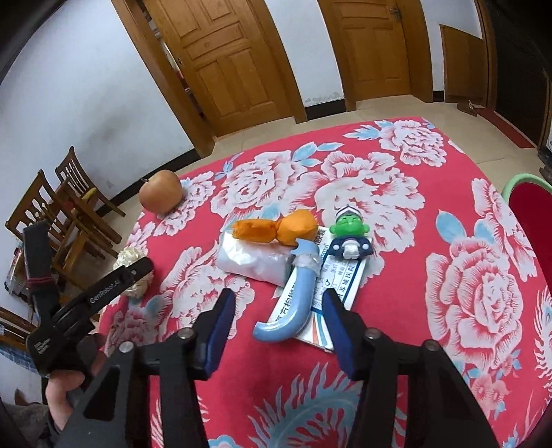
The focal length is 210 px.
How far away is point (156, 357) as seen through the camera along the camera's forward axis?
64mm

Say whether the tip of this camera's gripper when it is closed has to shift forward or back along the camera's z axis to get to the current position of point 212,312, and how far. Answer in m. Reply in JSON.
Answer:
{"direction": "back", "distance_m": 0.037}

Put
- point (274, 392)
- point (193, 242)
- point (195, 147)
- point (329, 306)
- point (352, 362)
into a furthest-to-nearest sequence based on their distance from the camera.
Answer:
point (195, 147)
point (193, 242)
point (274, 392)
point (329, 306)
point (352, 362)

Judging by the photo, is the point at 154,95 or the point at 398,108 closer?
the point at 154,95

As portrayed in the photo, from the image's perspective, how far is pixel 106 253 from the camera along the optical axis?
1436mm

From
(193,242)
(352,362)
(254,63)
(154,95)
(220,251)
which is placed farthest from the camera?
(254,63)

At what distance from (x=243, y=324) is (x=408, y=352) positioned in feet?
0.420

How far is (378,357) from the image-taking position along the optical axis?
60 mm

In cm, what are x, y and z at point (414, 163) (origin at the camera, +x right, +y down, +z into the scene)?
(16.5, -9.2, 20.4)

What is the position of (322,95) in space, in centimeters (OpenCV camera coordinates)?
(36.0, -115.1, 137.6)

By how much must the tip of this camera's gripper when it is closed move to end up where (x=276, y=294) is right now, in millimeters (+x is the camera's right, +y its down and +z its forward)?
(-2, 8, 39)

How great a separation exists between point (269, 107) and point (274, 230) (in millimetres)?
1867

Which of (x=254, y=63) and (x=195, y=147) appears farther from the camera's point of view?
(x=195, y=147)

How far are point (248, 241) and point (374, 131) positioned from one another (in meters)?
0.256

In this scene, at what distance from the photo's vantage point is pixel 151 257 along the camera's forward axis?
0.252m

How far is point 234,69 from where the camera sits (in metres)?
1.330

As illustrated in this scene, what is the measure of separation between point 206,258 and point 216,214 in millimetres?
67

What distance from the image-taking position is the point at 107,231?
4.283 feet

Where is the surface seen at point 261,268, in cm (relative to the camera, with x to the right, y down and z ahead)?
(-1.2, 2.2, 15.9)

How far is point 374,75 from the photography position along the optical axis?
1.364m

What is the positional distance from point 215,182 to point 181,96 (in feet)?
5.344

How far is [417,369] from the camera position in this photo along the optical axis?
57 mm

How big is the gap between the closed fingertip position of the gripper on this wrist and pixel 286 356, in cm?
4.8

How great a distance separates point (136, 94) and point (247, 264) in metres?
1.868

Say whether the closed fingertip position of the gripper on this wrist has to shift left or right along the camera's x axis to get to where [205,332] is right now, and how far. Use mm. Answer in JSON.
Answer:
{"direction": "left", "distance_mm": 31}

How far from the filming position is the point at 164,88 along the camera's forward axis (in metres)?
1.139

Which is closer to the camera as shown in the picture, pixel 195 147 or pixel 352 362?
pixel 352 362
